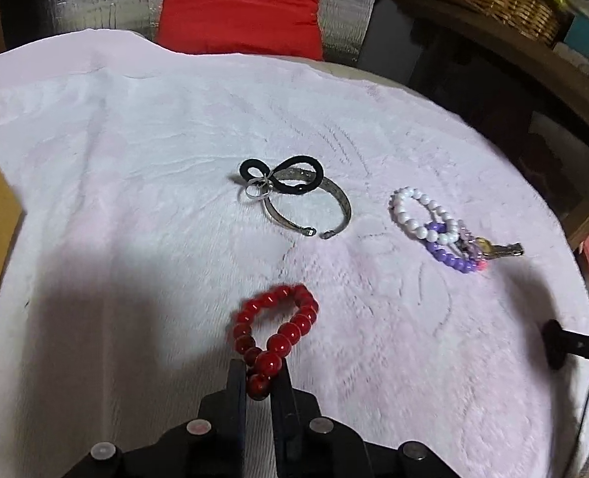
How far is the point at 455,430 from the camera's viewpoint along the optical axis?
137 mm

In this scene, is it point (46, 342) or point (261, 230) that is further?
point (261, 230)

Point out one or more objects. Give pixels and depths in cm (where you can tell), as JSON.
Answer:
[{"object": "silver cuff bangle", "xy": [311, 213]}, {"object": "black hair tie", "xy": [284, 176]}, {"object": "clip", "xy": [502, 249], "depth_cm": 26.2}]

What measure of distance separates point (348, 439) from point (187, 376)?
3.64 inches

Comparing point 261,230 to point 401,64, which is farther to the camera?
point 401,64

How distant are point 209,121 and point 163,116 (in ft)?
0.169

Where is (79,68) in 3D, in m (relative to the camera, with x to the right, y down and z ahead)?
(-0.326, -0.299, 0.350)

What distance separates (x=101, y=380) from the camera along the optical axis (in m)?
0.117

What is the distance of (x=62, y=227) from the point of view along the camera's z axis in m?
0.170

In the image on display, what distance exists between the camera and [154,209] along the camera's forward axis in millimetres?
191

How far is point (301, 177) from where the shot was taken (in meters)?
0.237

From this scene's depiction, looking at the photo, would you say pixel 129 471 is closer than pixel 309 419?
Yes

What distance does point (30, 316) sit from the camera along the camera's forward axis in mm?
127

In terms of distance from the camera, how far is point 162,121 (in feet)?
0.898

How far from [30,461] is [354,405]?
6.82 inches

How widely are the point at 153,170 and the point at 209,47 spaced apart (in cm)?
52.7

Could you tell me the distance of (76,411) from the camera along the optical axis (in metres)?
0.102

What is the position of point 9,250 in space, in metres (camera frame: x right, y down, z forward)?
(-0.200, -0.002, 0.148)
